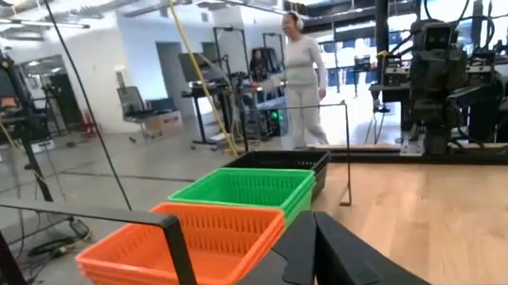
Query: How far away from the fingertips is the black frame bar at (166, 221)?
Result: About 9.1 centimeters from the black frame bar at (166, 221).
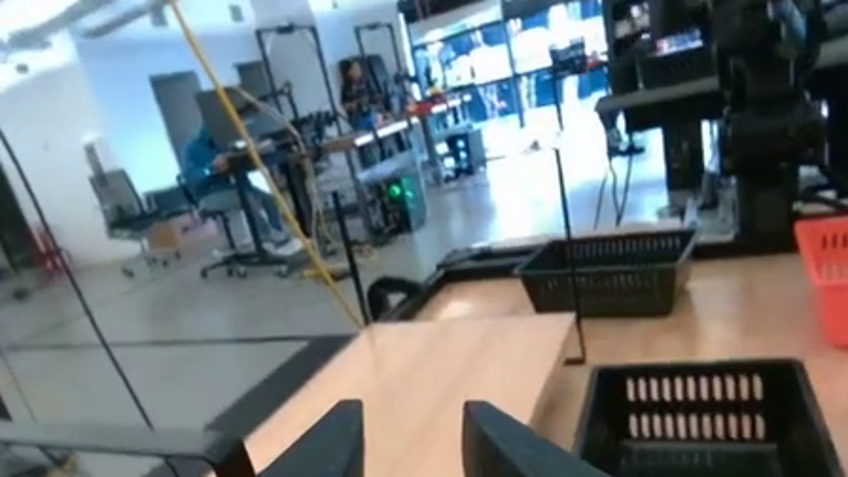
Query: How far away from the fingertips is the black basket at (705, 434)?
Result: About 35.1 centimeters from the black basket at (705, 434).
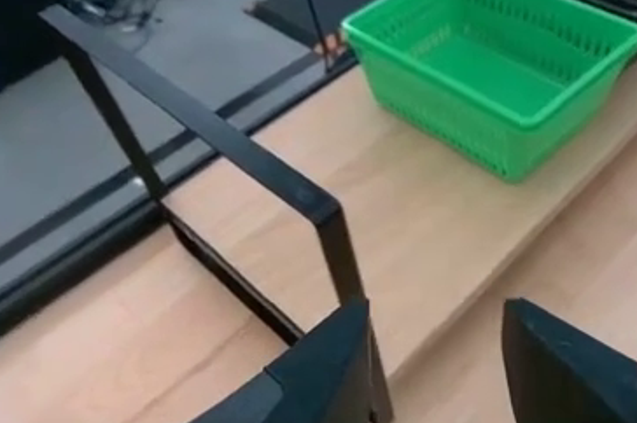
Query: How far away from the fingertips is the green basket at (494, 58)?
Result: About 34.9 centimeters from the green basket.
